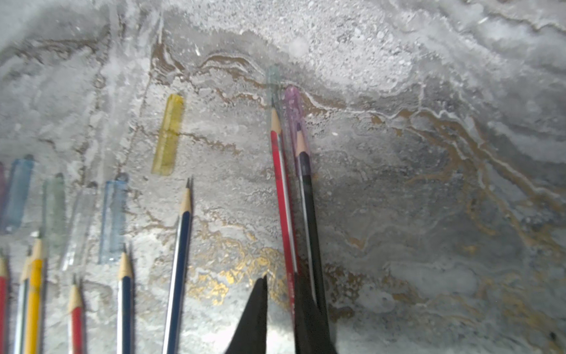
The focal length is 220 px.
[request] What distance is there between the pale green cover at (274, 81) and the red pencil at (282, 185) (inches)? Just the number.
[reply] 2.3
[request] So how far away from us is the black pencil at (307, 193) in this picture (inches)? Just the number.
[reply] 4.7
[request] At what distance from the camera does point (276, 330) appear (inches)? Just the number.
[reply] 4.7
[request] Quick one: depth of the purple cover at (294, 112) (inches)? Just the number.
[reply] 4.9
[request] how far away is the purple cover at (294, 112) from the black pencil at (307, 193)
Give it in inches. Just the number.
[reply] 1.7
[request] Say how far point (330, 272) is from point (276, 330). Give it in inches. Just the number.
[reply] 1.6
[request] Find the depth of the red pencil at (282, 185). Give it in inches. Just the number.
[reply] 4.8
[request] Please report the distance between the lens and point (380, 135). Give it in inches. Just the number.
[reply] 4.6
